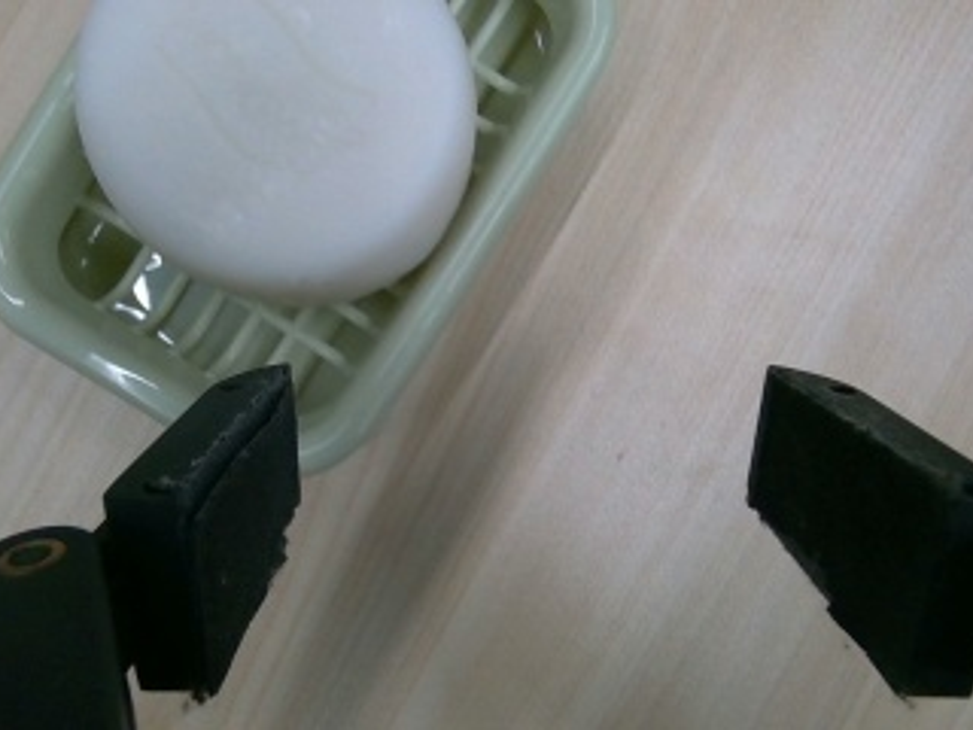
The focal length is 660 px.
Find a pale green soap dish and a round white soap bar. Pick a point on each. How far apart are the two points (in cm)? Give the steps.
Pale green soap dish: at (138, 305), depth ~ 14.2 cm
Round white soap bar: at (278, 114), depth ~ 10.1 cm
Offset in the image plane ~ 4.9 cm
Depth offset = 14.2 - 10.1 = 4.1 cm
Distance = sqrt(offset in the image plane**2 + depth offset**2) = sqrt(4.9**2 + 4.1**2) = 6.4 cm
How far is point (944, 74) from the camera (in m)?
0.161
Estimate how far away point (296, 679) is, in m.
0.160
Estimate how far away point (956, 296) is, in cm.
16.4
